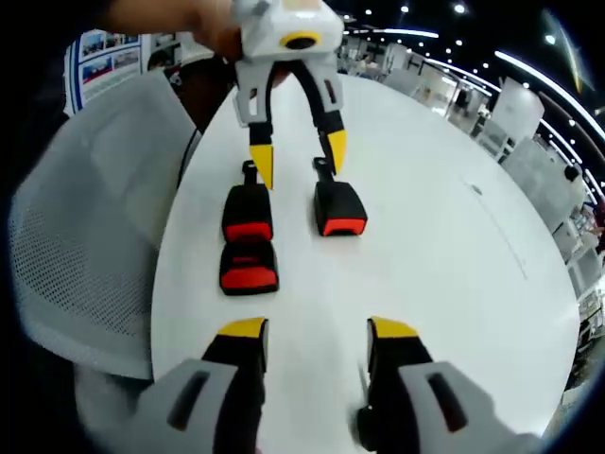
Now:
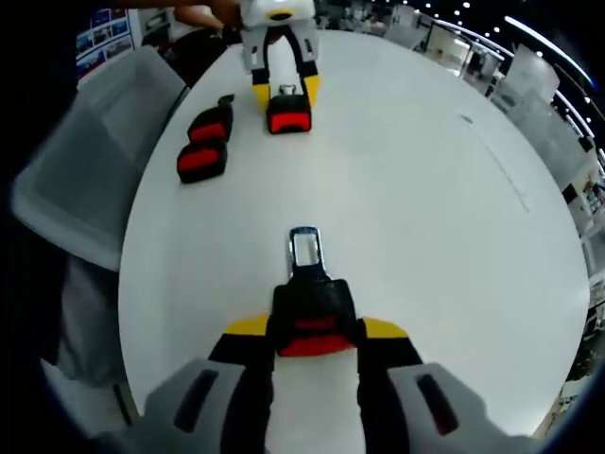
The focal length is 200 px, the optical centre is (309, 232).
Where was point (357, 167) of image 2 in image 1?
[406, 280]
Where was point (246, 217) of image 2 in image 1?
[314, 345]
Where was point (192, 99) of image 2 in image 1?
[204, 150]
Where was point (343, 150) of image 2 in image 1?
[392, 260]
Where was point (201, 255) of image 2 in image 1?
[272, 385]
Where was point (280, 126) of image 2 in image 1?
[332, 229]
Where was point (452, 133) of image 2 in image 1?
[469, 215]
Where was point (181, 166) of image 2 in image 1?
[226, 282]
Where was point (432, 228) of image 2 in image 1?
[460, 328]
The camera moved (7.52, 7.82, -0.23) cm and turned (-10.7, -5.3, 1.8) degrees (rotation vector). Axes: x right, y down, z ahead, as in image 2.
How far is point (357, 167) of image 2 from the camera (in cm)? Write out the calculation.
In image 1: (406, 280)
Lens distortion: too large to triangulate
Depth by eye ≈ 19.2 cm
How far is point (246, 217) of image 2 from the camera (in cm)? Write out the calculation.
In image 1: (314, 345)
Lens distortion: too large to triangulate
Depth by eye ≈ 16.4 cm
